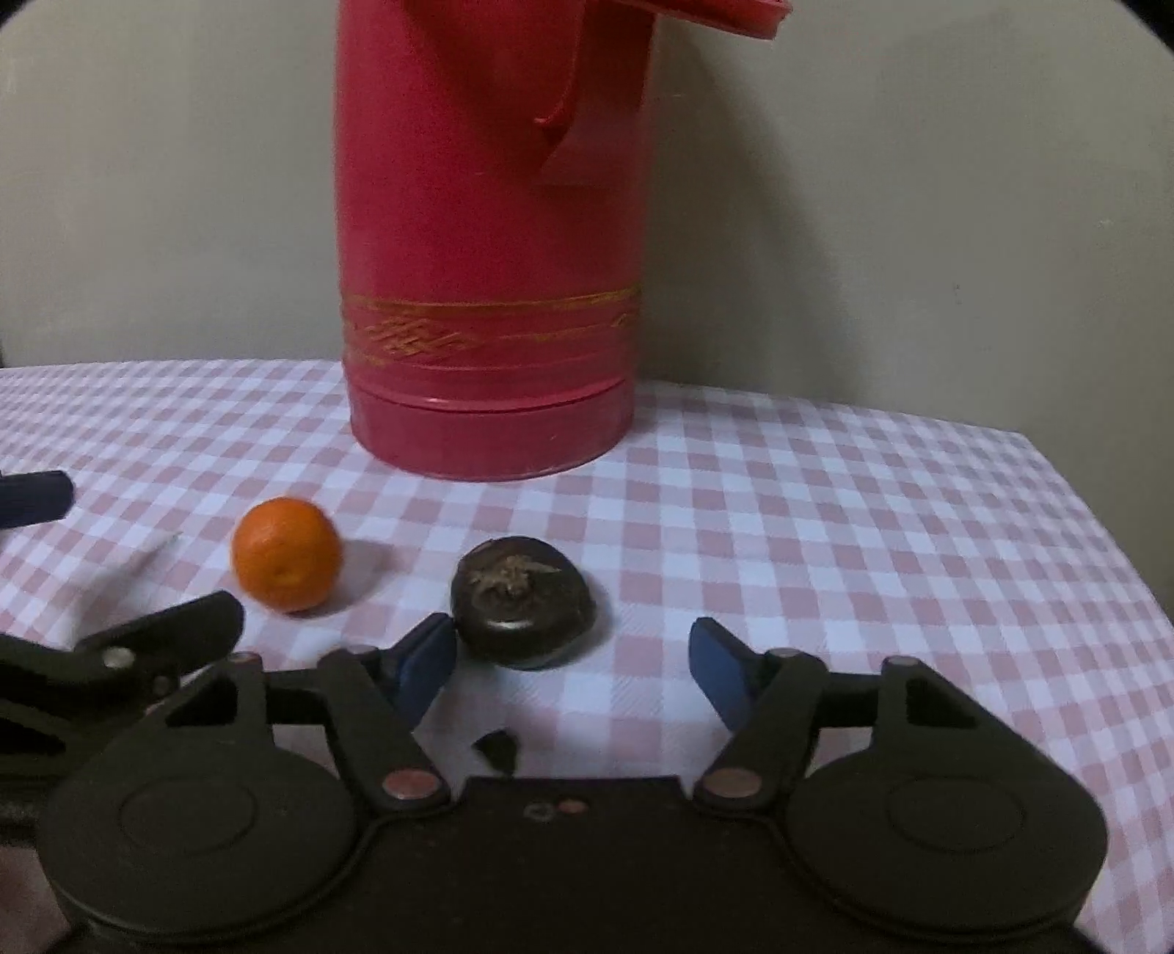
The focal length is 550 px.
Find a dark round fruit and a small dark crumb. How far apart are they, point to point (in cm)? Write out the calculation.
Dark round fruit: pixel (523, 604), depth ≈ 13.7 cm
Small dark crumb: pixel (499, 746), depth ≈ 13.8 cm
Difference in the image plane ≈ 4.2 cm
Depth difference = 13.8 − 13.7 = 0.1 cm
Distance = √(difference in the image plane² + depth difference²) = √(4.2² + 0.1²) = 4.2 cm
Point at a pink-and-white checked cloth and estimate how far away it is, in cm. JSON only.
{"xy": [853, 538], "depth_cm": 21.8}
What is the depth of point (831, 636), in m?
0.174
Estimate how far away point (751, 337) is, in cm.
33.6
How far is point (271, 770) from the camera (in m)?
0.052
